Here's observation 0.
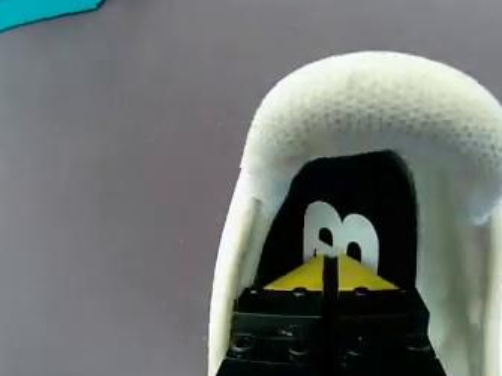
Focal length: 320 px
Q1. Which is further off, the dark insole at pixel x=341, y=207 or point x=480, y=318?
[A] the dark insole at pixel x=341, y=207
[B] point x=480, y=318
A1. A

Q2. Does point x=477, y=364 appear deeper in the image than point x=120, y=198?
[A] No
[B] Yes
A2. A

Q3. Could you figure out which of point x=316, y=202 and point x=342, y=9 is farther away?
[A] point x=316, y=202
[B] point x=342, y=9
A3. B

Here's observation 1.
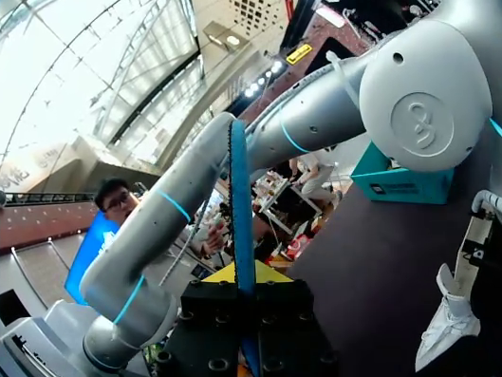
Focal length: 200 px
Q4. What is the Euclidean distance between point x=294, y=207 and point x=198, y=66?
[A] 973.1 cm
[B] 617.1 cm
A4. B

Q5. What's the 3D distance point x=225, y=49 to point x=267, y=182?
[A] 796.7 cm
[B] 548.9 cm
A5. B

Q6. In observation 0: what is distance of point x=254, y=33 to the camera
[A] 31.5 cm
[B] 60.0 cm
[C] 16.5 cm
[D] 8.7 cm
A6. C

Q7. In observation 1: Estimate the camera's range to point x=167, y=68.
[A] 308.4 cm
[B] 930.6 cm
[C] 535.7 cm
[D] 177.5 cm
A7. C

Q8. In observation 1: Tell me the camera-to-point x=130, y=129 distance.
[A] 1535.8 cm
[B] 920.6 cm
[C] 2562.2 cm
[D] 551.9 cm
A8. D

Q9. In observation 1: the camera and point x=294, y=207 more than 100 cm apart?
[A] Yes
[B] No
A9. A

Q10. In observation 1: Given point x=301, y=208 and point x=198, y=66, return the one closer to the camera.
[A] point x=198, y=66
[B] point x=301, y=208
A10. B

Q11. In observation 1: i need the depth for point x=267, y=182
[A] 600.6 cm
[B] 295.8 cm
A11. B

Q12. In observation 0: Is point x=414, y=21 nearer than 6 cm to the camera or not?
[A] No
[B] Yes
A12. A

